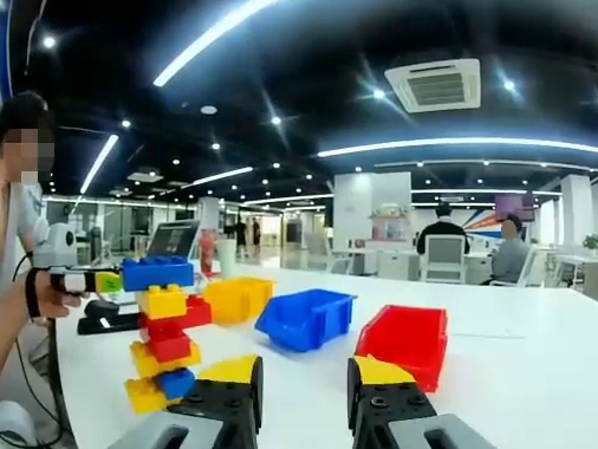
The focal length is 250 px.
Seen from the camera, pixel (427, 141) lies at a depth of 3.50 m.
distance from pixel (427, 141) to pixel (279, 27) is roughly 2.89 m
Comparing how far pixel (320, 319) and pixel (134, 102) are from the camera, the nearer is pixel (320, 319).
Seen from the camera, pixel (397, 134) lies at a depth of 3.62 m.
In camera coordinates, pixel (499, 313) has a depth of 0.48 m.
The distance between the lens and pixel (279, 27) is 1.72 m.
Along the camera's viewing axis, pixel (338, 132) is 3.79 m out.
